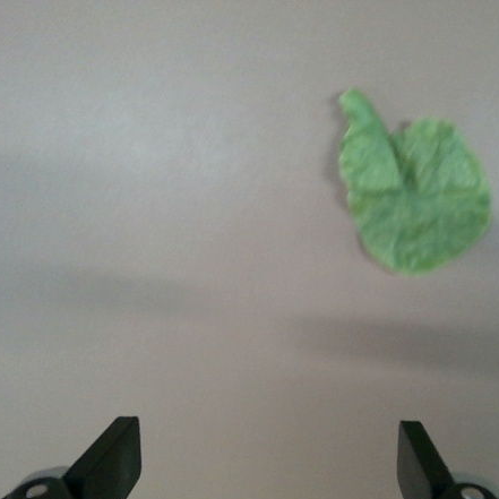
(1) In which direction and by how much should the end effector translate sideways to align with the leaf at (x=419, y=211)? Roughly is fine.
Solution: Roughly 0.10 metres to the right for the leaf at (x=419, y=211).
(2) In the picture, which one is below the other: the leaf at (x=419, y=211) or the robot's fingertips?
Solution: In the picture, the robot's fingertips are below the leaf at (x=419, y=211).
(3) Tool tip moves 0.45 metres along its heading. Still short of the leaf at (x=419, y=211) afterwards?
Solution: nope
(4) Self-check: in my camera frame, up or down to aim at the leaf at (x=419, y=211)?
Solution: Go up.
